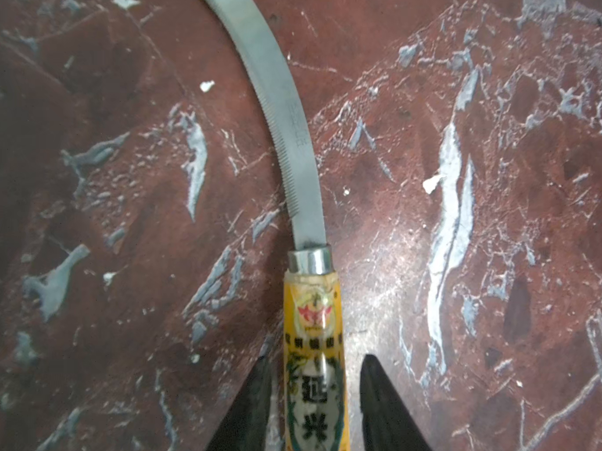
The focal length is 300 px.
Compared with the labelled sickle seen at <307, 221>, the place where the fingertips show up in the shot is lower.
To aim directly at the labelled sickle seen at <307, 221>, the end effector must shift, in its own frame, up.
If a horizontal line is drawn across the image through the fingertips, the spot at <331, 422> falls below it.
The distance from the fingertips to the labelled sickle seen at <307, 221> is 1.8 inches.
